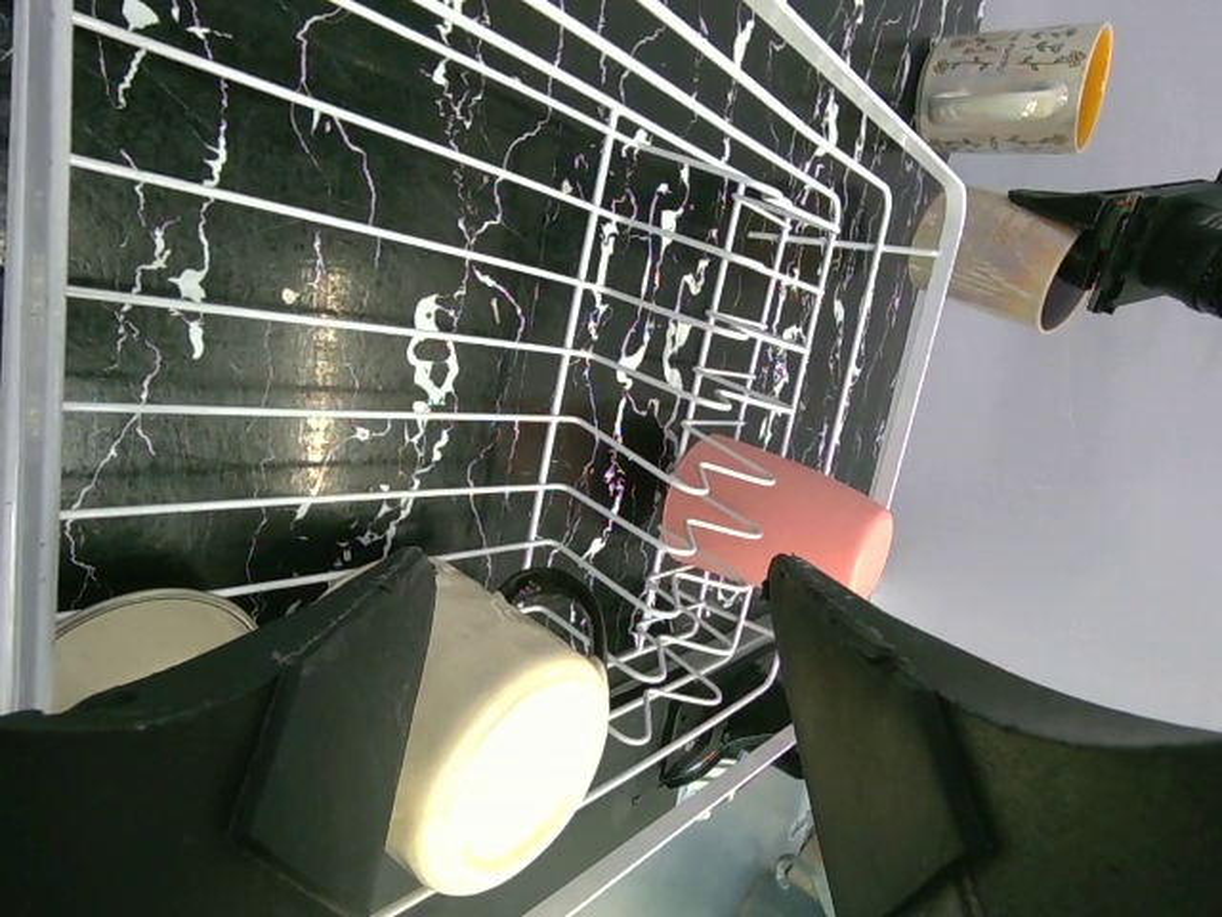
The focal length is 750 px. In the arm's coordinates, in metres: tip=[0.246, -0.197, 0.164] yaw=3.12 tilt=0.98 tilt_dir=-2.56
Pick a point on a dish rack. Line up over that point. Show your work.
Dish rack: pixel (739, 352)
Spot straight below the gripper: (238, 409)
Offset right in the image ~ 0.316 m
Offset up in the image ~ -0.033 m (as if seen from straight overhead; perspective puts the point's pixel above the landing spot)
Image right, in the arm's axes = (cos(yaw), sin(yaw)) = (cos(3.12), sin(3.12)) = (-1.000, 0.022)
Image up, in the arm's axes = (-sin(yaw), cos(yaw)) = (-0.022, -1.000)
Move = offset right * image right + offset up * image up = 0.316 * (-1.000, 0.022) + (-0.033) * (-0.022, -1.000) = (-0.315, 0.040) m
New position = tip + move = (0.246, -0.197) + (-0.315, 0.040) = (-0.069, -0.157) m
Length of the move = sqrt((-0.315)**2 + 0.040**2) = 0.318 m
Lined up already (within 0.02 m)? 0.318 >= 0.02, so no
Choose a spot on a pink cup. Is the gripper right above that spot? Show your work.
Pink cup: pixel (812, 516)
Spot straight below the gripper: (238, 409)
Offset right in the image ~ 0.222 m
Offset up in the image ~ -0.084 m
Image right, in the arm's axes = (cos(yaw), sin(yaw)) = (cos(3.12), sin(3.12)) = (-1.000, 0.022)
Image up, in the arm's axes = (-sin(yaw), cos(yaw)) = (-0.022, -1.000)
Move = offset right * image right + offset up * image up = 0.222 * (-1.000, 0.022) + (-0.084) * (-0.022, -1.000) = (-0.220, 0.089) m
New position = tip + move = (0.246, -0.197) + (-0.220, 0.089) = (0.026, -0.108) m
Length of the move = sqrt((-0.220)**2 + 0.089**2) = 0.237 m
Lined up (within 0.02 m)? 0.237 >= 0.02, so no
